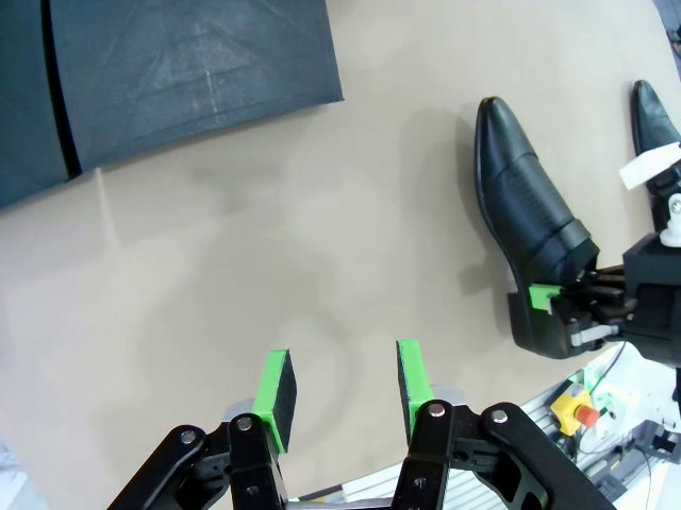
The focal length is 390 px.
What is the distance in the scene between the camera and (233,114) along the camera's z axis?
26.6 cm

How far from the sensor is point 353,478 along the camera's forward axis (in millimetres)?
403

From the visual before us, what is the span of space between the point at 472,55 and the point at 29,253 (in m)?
0.510

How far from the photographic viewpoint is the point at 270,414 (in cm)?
10.8

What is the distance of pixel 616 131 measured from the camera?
0.445 metres

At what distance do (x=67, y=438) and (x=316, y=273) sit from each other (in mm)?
336

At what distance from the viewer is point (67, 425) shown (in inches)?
12.34

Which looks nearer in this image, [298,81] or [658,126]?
[298,81]

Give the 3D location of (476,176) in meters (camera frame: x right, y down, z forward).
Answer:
(0.131, -0.084, 0.360)

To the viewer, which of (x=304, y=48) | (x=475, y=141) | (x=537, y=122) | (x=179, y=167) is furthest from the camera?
(x=537, y=122)

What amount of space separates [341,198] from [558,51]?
0.365m

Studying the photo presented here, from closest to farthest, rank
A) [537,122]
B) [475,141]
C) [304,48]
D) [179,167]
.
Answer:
[304,48] → [179,167] → [475,141] → [537,122]

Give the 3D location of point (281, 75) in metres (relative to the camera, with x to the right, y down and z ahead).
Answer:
(-0.047, -0.141, 0.266)

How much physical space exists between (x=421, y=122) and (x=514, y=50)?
0.172m

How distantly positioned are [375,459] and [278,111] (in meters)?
0.377

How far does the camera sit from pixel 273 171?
13.38 inches

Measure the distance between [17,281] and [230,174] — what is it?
24.7cm

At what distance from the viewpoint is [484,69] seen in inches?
14.95

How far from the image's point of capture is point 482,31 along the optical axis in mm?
373

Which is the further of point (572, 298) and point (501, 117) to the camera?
point (501, 117)

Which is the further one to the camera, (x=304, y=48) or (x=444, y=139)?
(x=444, y=139)

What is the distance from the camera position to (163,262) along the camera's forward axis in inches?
12.80

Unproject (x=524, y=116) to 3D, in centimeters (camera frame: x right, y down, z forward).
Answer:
(21.3, -17.2, 39.9)
